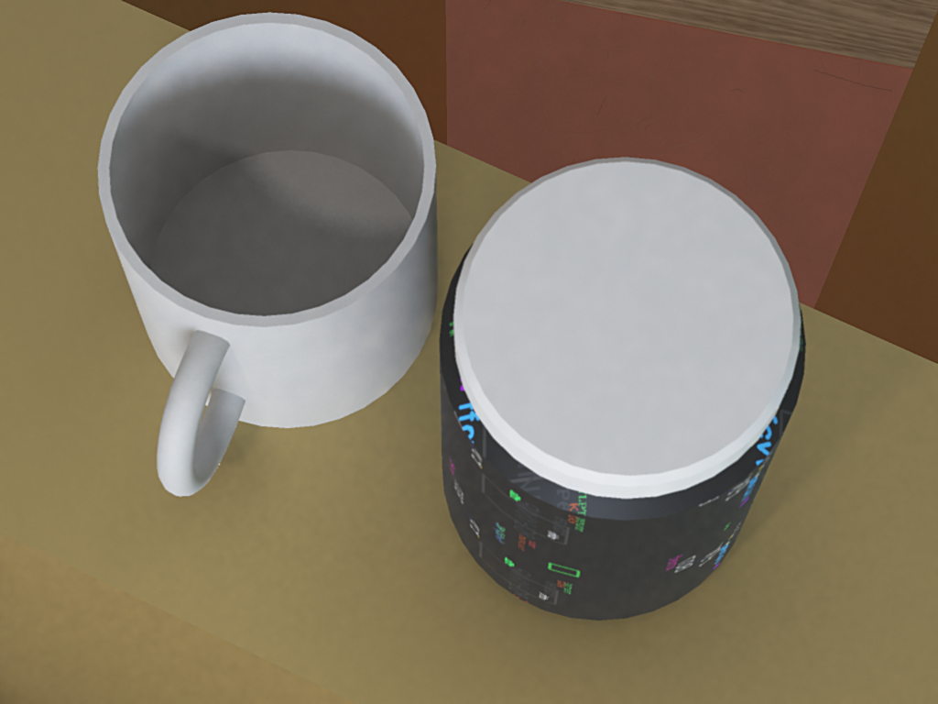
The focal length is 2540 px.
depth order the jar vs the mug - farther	the mug
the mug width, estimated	8.3 cm
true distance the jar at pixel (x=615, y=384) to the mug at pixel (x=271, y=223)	19.1 cm
